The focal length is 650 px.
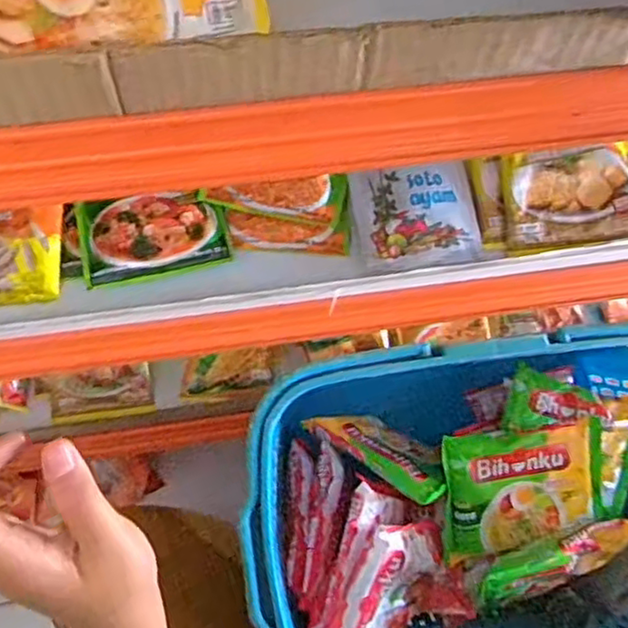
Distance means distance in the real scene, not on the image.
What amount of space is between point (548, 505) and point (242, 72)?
1.523ft

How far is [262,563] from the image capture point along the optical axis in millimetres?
476

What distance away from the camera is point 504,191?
18.89 inches

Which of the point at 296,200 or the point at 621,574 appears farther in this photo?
the point at 621,574

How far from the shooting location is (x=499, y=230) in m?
0.483

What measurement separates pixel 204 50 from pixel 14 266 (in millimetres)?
266

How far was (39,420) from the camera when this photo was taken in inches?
26.32

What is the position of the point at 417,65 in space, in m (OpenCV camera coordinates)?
(0.043, -0.105, 0.275)

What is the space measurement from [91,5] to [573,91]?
0.208 metres

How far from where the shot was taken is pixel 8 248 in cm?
44.8

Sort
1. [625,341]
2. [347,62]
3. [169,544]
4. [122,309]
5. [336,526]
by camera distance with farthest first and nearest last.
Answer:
[169,544]
[336,526]
[625,341]
[122,309]
[347,62]

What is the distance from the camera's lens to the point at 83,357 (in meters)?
0.459

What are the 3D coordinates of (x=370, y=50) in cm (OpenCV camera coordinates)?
(2.3, -10.6, 26.2)

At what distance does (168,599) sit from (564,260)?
18.60 inches

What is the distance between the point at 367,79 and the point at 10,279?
296mm

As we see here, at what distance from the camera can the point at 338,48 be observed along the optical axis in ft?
0.841

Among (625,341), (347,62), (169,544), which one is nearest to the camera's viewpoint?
(347,62)

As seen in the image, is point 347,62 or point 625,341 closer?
point 347,62

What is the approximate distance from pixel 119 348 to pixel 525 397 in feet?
1.174

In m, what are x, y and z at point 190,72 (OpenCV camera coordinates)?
(-0.049, -0.095, 0.256)

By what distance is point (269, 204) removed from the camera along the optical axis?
0.477 m

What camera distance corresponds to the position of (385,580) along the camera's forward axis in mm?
515

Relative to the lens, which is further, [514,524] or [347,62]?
[514,524]
